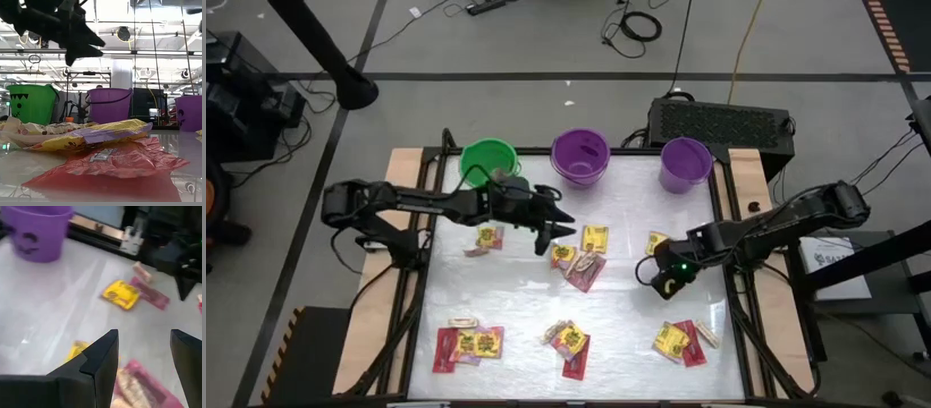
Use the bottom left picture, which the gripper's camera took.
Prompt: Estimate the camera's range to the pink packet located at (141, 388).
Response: 0.279 metres

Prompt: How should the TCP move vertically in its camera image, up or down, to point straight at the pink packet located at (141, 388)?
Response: Down

